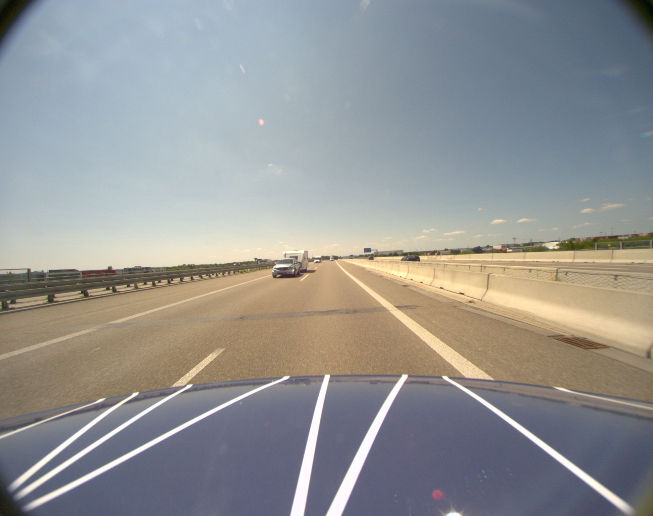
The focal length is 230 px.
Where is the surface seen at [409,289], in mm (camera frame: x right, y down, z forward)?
(3941, 1385, 11074)

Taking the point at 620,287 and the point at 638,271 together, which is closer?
the point at 620,287

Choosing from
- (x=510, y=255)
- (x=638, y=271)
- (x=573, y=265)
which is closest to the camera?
(x=638, y=271)

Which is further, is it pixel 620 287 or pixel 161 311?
pixel 161 311

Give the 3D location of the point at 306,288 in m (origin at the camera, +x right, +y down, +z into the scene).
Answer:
(-1.14, 1.52, 12.39)

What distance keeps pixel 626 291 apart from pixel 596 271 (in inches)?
619

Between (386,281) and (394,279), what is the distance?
3.09 feet

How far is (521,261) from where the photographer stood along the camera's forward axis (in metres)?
30.2

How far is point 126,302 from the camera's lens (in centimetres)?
988

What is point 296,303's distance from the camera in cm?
852

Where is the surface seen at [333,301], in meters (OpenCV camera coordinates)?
(0.23, 1.56, 8.71)

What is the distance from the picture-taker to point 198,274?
62.7 ft

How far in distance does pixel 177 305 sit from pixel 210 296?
6.04 feet

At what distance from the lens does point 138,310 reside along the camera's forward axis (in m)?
8.08

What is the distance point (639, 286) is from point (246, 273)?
28594 mm

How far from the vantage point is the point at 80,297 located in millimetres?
11469

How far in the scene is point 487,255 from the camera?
3722 cm

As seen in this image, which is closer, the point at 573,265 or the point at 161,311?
the point at 161,311

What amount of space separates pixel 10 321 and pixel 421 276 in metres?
15.2

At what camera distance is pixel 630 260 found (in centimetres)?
1922

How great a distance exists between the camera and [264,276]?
73.5 feet

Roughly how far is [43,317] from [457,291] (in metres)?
14.0

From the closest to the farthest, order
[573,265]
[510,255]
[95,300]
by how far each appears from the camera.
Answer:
[95,300] < [573,265] < [510,255]
